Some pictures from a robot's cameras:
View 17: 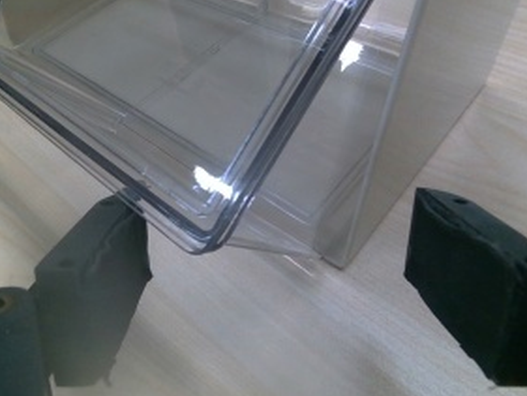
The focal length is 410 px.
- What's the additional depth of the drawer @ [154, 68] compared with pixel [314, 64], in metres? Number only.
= 0.165
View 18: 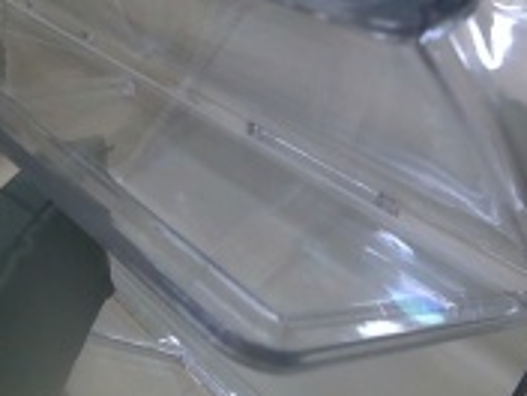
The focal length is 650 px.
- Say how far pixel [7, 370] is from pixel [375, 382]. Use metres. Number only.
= 0.198
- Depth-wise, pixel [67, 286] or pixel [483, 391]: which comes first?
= pixel [67, 286]
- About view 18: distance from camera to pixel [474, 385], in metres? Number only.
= 0.244
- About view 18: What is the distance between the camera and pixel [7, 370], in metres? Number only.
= 0.074
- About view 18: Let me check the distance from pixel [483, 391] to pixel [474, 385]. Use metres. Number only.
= 0.004
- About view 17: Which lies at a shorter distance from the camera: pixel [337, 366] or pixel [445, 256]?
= pixel [445, 256]
